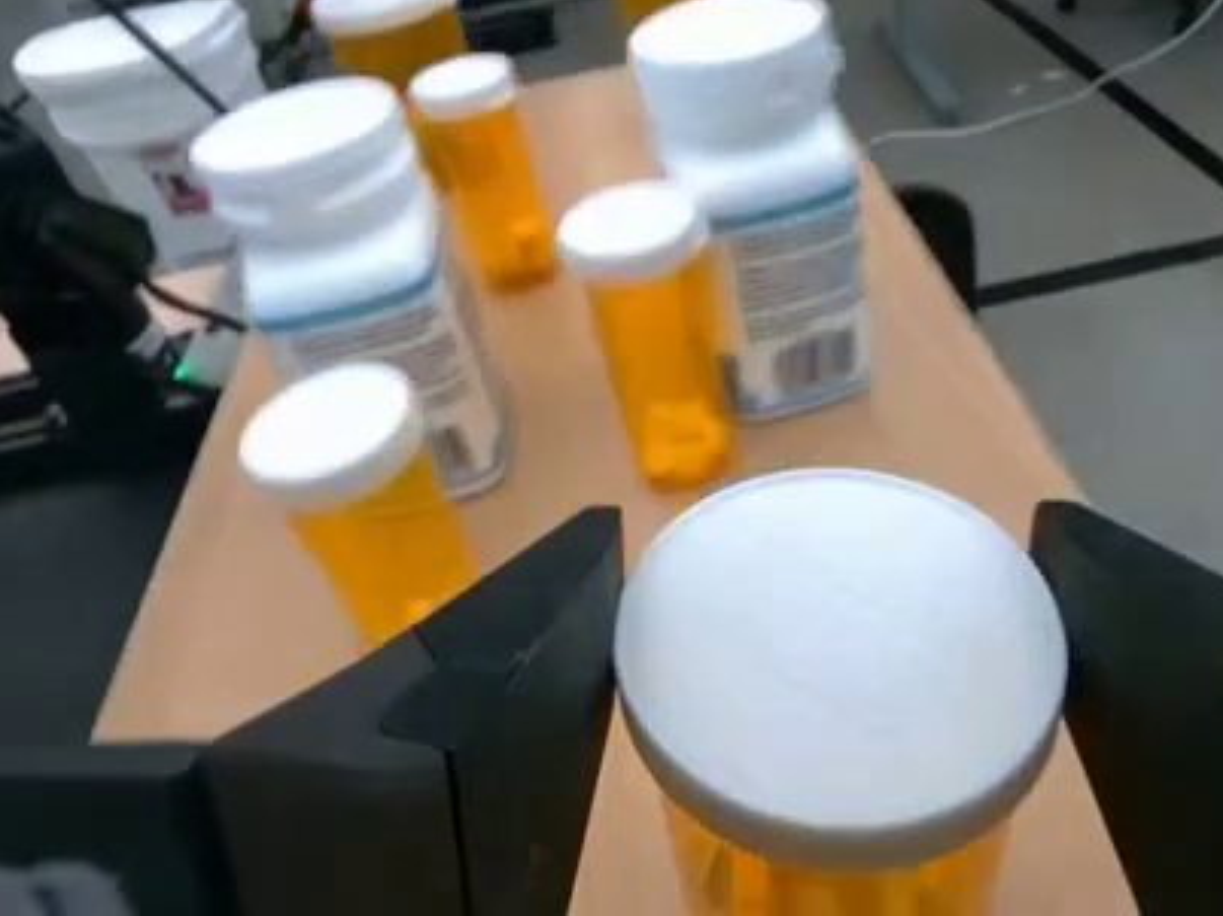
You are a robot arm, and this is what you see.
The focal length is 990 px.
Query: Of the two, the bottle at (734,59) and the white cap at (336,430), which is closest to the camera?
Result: the white cap
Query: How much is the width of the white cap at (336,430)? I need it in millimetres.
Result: 25 millimetres
